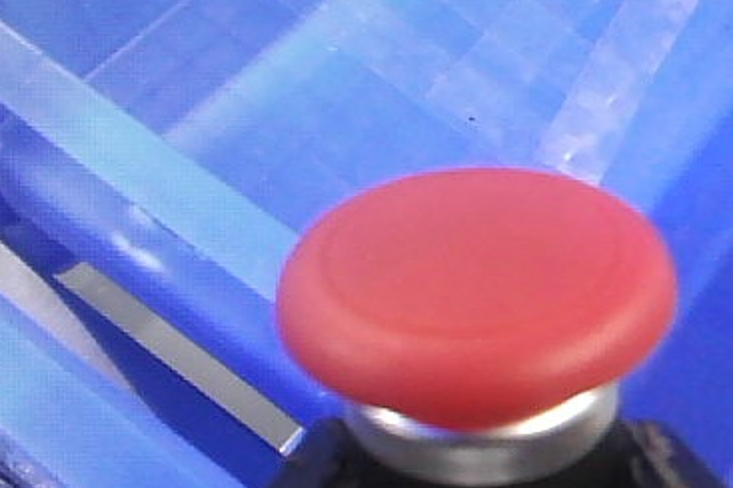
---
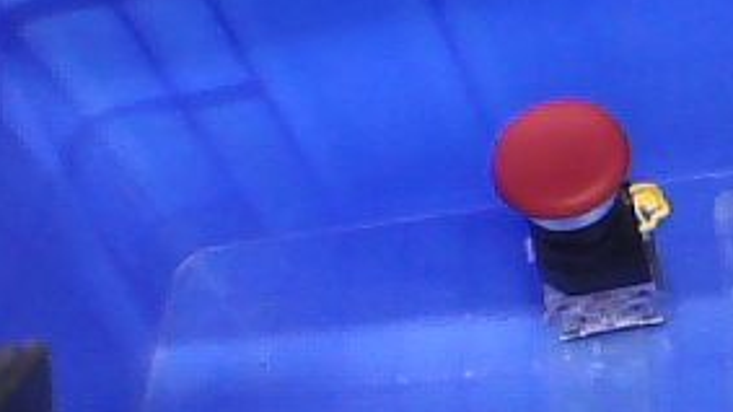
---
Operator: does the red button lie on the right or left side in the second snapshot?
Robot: Right
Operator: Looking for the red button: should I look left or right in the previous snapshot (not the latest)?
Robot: Right
